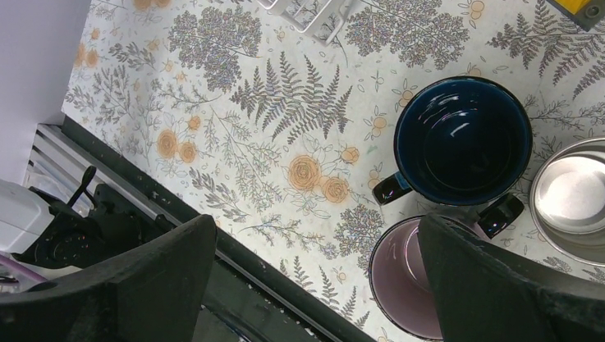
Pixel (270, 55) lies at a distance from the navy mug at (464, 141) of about 9.2 in.
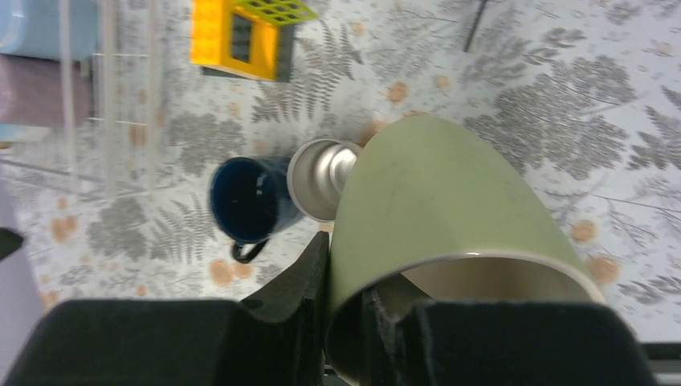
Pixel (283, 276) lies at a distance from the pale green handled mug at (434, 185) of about 2.0 in.
